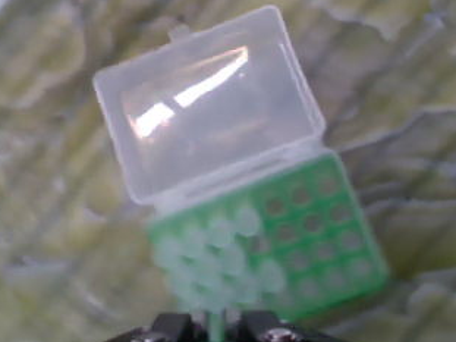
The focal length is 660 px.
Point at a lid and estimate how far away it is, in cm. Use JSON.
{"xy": [210, 106], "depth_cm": 51.6}
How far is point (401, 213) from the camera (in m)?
0.523
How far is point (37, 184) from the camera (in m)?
0.532
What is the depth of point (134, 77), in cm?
43.4
